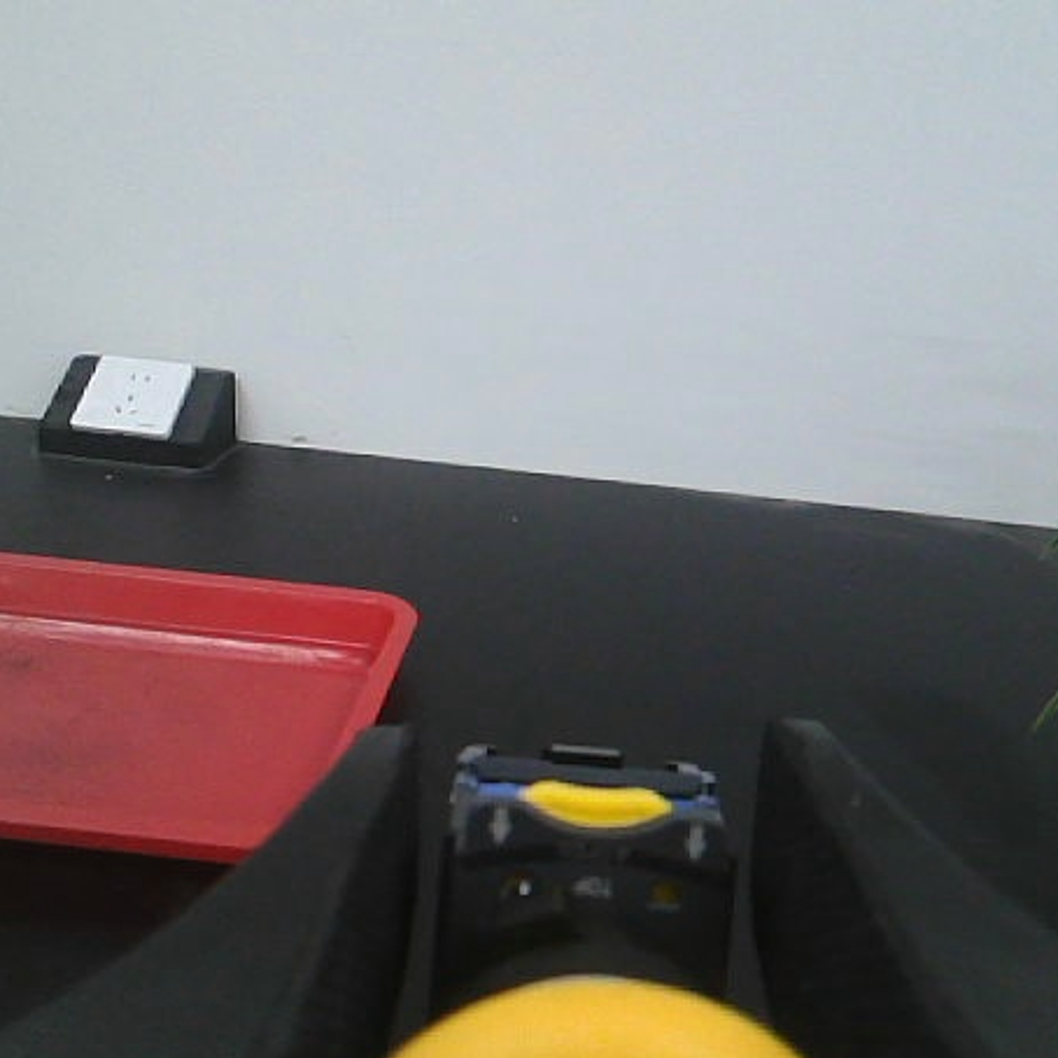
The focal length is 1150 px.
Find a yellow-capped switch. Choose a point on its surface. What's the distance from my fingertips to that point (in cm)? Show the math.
Where the fingertips would meet: at (590, 812), depth ≈ 12.0 cm
Yellow-capped switch: at (586, 805), depth ≈ 10.7 cm
Ahead = object depth - fingertip depth = 10.7 - 12.0 = -1.3 cm
Right of the fingertips ≈ 0.0 cm
Down from the fingertips ≈ -0.4 cm
Distance = √(ahead² + right² + down²) = √((-1.3)² + 0.0² + (-0.4)²) = 1.4 cm
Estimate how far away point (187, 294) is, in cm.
105.4
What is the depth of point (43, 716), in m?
0.632
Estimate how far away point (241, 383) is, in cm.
108.3
